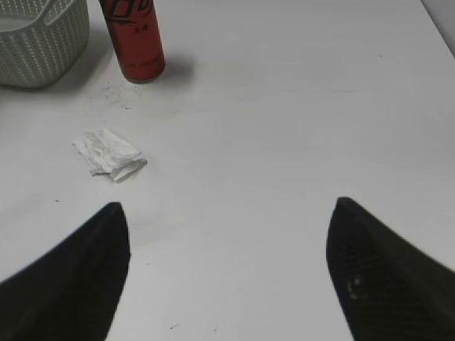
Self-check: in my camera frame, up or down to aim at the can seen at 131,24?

Up

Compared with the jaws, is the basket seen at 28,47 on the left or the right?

Left

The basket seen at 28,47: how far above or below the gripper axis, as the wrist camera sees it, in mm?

Up: 6 mm

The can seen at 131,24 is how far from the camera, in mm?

398 mm

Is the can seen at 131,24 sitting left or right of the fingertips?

Left

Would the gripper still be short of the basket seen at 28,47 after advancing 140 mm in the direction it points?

Yes

